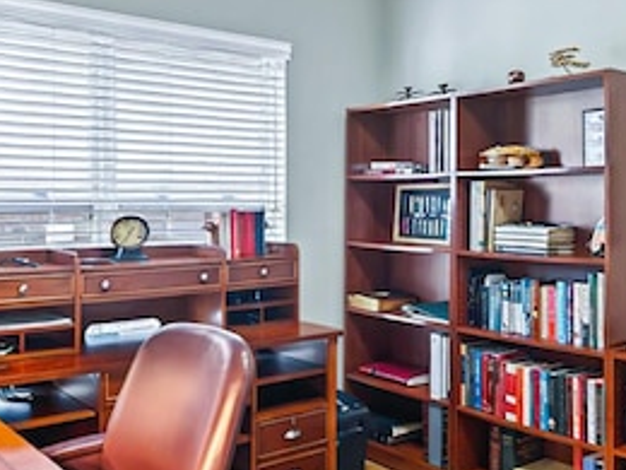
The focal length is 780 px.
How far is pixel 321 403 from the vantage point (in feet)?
11.2

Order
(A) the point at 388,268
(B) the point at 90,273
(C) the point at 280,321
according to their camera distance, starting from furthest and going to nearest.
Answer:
(A) the point at 388,268, (C) the point at 280,321, (B) the point at 90,273

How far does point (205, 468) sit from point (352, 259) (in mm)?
2442

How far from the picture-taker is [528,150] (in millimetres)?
3350

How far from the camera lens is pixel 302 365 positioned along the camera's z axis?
3.44 meters

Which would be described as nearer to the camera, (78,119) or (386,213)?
(78,119)

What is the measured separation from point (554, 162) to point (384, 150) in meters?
1.09

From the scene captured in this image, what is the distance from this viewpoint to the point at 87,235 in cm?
344

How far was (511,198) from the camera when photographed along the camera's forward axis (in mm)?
3553

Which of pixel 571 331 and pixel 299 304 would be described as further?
pixel 299 304

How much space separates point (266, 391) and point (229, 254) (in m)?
0.61

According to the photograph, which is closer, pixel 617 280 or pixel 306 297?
pixel 617 280

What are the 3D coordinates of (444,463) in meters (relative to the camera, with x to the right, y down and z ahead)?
(0.62, 1.06, 3.73)

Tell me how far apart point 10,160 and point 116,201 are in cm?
50

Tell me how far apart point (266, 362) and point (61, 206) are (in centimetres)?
110

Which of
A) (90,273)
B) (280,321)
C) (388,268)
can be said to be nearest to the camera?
(90,273)

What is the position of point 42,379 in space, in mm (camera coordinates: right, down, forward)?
(-925, 487, 2750)

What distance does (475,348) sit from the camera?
3.59m

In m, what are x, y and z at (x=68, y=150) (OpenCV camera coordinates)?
(-1.05, -0.37, 3.37)

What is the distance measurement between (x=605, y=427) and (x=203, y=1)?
8.41ft

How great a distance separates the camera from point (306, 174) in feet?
13.6

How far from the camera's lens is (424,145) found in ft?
13.5

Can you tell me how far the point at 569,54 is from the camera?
3.11 m
